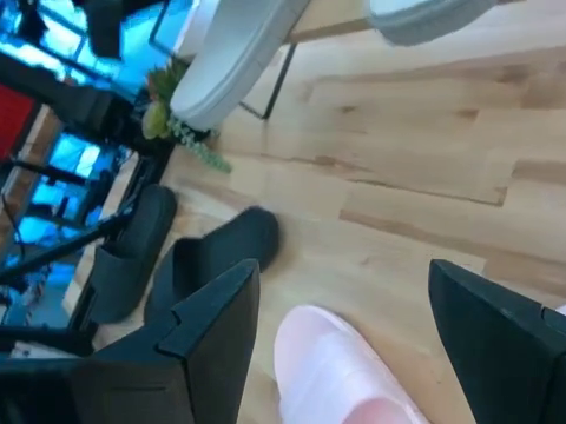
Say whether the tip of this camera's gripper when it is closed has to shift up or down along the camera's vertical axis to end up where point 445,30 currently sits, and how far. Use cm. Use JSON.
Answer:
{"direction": "up", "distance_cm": 11.2}

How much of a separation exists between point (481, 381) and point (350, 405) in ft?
0.70

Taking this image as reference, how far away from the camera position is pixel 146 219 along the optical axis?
631 mm

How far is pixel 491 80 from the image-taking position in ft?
1.10

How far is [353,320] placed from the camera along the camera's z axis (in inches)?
14.04

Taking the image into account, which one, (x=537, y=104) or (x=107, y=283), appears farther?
(x=107, y=283)

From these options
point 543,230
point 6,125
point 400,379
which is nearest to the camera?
point 543,230

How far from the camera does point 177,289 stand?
46.1 cm

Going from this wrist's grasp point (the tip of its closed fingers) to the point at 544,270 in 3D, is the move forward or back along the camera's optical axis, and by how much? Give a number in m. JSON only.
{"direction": "forward", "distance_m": 0.154}

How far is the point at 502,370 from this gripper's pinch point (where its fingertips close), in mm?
46

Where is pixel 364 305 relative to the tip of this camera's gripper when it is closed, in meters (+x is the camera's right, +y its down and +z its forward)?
(0.057, 0.069, 0.245)

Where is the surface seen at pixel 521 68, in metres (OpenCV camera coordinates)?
(0.212, -0.127, 0.319)

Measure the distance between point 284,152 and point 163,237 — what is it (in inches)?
9.99

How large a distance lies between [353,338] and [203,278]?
0.23 m

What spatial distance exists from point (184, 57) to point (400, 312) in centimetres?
36.4

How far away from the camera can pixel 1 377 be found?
37mm

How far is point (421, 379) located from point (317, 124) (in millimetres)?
308

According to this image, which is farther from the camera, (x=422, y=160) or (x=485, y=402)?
(x=422, y=160)

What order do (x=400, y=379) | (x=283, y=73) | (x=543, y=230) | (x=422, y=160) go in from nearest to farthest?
(x=543, y=230), (x=400, y=379), (x=422, y=160), (x=283, y=73)

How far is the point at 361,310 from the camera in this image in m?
0.35

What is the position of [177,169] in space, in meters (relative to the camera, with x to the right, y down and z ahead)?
(-0.178, -0.074, 0.674)

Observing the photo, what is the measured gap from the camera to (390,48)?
0.43 m

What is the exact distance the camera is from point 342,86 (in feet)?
1.52

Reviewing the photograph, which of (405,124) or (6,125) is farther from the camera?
(6,125)

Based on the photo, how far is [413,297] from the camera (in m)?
0.32

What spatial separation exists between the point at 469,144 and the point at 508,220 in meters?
0.08

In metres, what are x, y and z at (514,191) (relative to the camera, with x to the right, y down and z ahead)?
(0.187, -0.017, 0.293)
